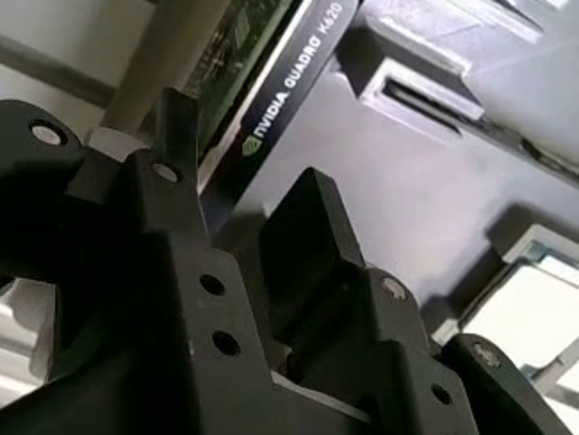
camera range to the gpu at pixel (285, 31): 14 centimeters
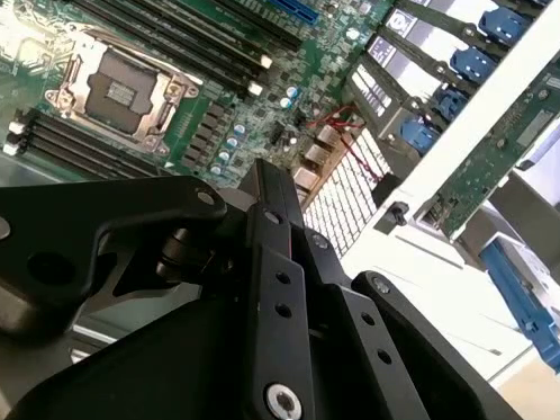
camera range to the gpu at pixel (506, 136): 33 centimeters
